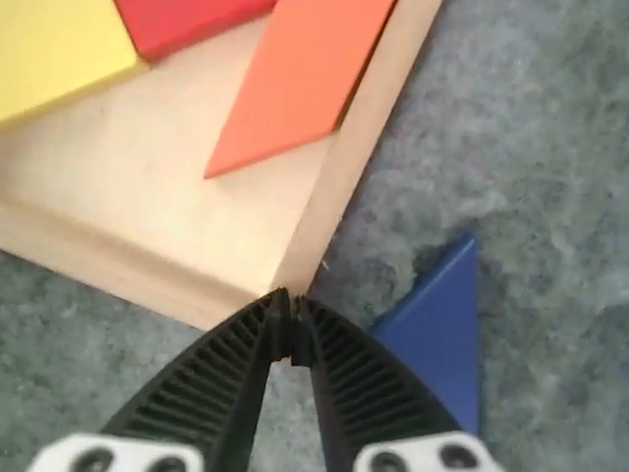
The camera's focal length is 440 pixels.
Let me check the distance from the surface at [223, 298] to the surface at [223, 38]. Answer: 69 mm
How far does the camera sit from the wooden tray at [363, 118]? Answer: 114 mm
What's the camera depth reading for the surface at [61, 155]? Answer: 121 mm
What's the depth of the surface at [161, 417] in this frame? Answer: 84 mm
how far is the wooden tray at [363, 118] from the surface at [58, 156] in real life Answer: 83 mm
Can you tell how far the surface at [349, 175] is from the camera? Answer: 118 mm
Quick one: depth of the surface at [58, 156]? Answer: 121 mm
